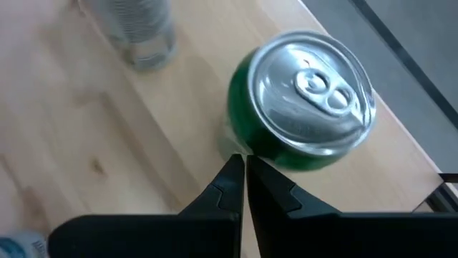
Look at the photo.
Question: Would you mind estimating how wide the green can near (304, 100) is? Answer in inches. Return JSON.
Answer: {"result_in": 2.7}

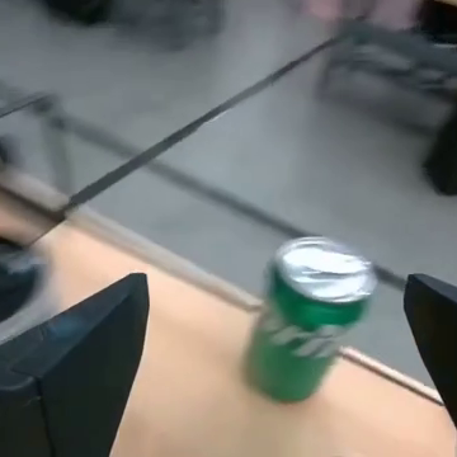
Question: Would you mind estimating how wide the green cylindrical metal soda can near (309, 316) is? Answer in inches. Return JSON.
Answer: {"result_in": 2.1}

